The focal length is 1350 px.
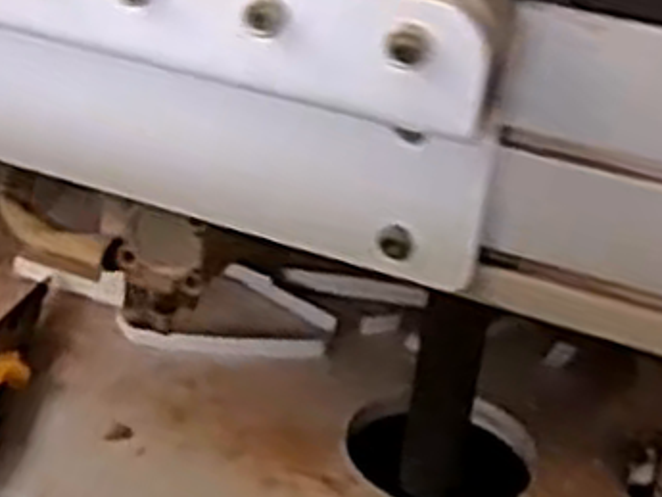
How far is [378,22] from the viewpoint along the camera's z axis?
17.48 inches

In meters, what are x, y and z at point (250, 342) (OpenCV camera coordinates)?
(-0.047, 0.054, 0.781)

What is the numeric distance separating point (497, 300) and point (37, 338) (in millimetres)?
333

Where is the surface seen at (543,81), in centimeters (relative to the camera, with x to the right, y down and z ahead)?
(7.1, -5.7, 47.6)

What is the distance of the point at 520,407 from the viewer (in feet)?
2.476

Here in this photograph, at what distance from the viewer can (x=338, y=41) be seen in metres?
0.450

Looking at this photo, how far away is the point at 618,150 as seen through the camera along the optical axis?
47.8 cm

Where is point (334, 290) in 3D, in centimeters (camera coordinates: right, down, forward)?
(0.2, 2.6, 83.4)

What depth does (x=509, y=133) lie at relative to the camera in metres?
0.488

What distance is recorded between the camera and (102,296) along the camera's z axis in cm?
81.0

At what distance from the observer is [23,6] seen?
1.593 feet

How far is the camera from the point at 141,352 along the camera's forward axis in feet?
2.533

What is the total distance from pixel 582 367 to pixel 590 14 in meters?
0.353

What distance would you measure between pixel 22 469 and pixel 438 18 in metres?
0.361

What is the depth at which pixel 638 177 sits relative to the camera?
48.2cm
